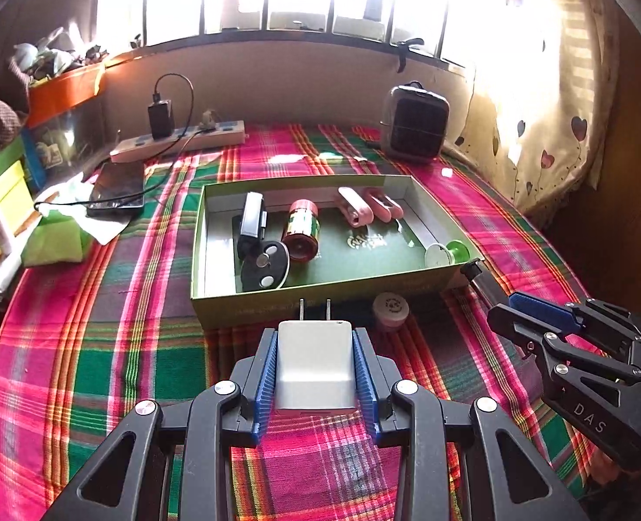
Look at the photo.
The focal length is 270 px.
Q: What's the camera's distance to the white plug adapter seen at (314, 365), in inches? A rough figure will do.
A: 4
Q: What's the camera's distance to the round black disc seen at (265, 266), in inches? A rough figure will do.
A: 8
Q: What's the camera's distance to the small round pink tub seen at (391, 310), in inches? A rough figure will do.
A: 7
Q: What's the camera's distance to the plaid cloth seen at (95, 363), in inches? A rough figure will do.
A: 5
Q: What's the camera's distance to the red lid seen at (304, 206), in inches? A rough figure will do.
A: 9
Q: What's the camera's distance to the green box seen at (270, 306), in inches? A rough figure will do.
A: 7
